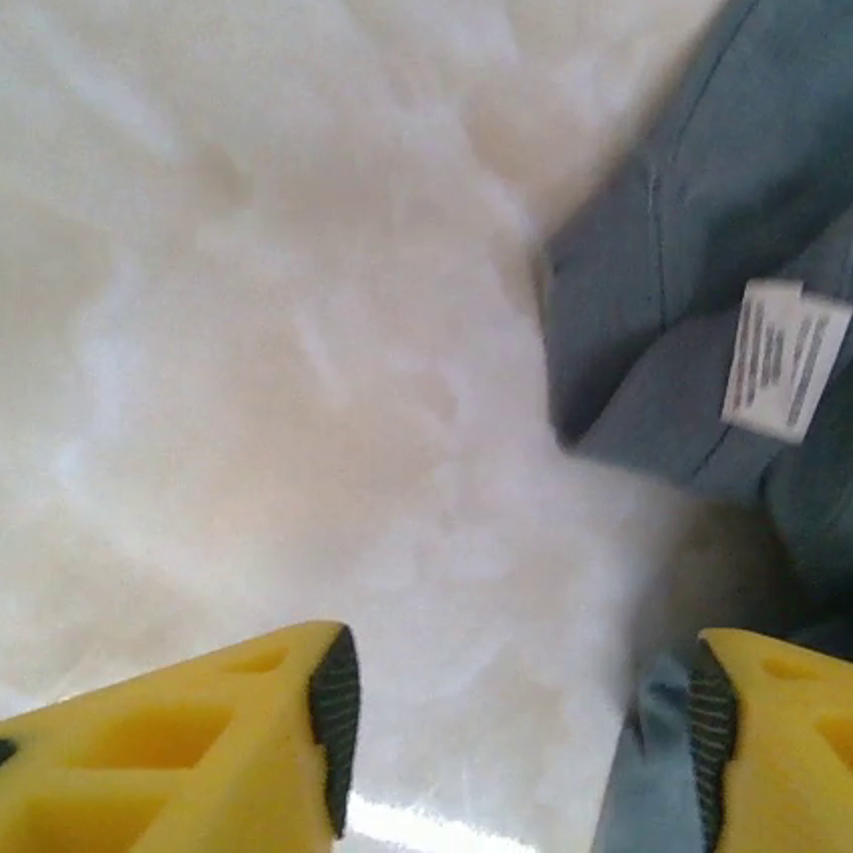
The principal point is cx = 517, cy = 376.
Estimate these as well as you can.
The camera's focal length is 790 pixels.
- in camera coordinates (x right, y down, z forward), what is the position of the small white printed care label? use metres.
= (0.052, -0.009, 0.148)
